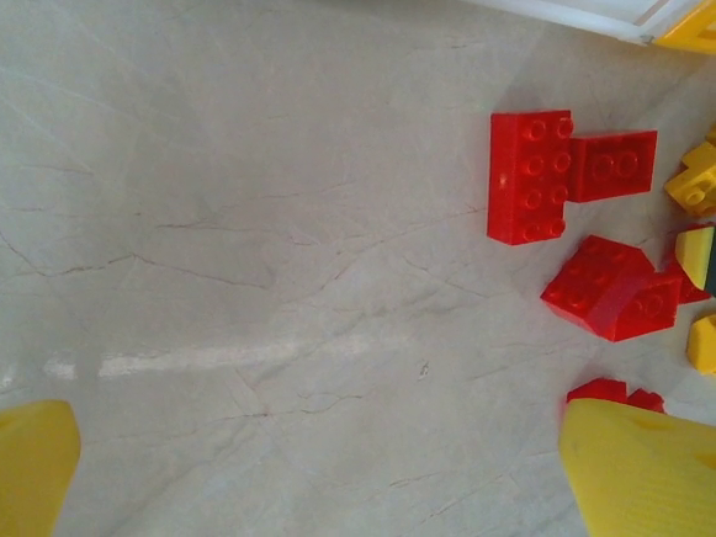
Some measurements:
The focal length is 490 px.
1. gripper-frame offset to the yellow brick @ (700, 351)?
0.260 meters right / 0.135 meters down / 0.190 meters forward.
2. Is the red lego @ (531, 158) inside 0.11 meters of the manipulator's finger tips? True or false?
False.
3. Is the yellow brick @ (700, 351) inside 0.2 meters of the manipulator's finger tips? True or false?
False.
